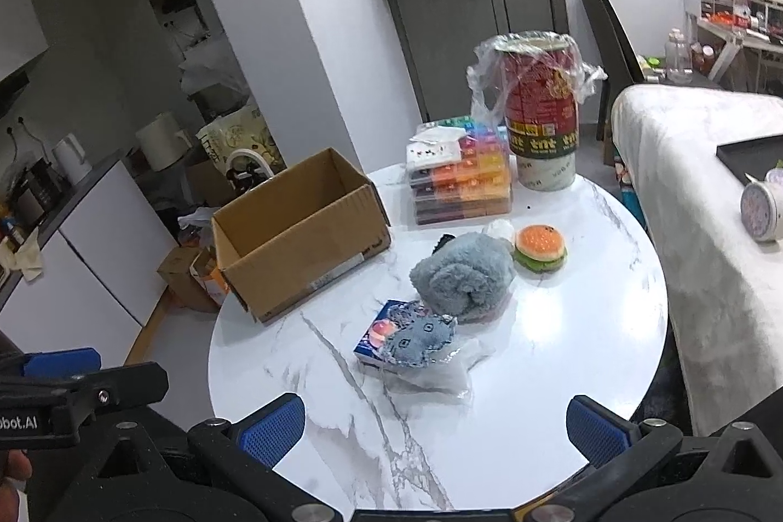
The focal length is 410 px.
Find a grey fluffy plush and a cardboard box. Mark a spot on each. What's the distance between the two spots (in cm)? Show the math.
Grey fluffy plush: pixel (464, 279), depth ≈ 36.9 cm
Cardboard box: pixel (317, 219), depth ≈ 44.0 cm
Offset across the image ≈ 17.3 cm
Depth offset = 44.0 − 36.9 = 7.1 cm
Total distance = √(offset across the image² + depth offset²) = √(17.3² + 7.1²) = 18.7 cm
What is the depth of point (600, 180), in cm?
165.0
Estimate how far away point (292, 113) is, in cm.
106.5
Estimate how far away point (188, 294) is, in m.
1.563
